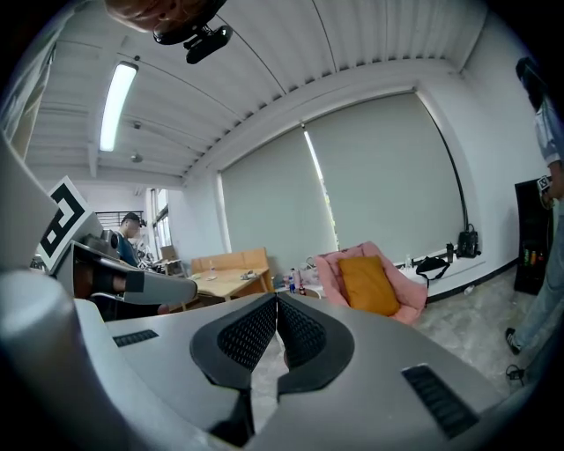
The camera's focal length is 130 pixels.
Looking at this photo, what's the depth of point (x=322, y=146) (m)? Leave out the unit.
1.50
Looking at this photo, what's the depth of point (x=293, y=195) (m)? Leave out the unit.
1.72
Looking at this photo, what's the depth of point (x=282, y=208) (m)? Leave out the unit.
1.80
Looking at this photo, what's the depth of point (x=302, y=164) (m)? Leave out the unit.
1.64
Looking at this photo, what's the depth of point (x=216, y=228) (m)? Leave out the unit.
2.17
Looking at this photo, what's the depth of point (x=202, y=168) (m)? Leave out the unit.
2.23
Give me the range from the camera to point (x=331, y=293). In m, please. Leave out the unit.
0.86
